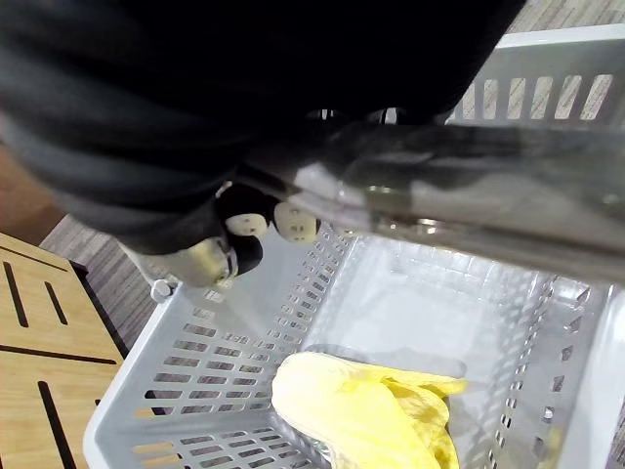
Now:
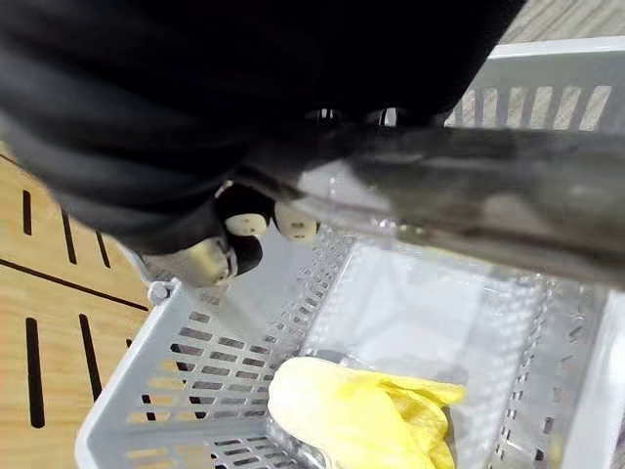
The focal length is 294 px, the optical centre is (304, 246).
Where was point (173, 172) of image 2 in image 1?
on the gripper
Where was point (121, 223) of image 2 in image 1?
on the gripper
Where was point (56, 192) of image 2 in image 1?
on the gripper
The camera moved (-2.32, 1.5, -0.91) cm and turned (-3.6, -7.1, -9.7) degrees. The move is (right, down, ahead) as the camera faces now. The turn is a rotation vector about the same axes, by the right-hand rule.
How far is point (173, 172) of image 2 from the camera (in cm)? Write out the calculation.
Same point in image 1: it moves with the camera, so can't triangulate
Depth by eye ~ 6.1 cm
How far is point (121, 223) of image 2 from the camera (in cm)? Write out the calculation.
Same point in image 1: it moves with the camera, so can't triangulate
Depth by eye ~ 6.7 cm
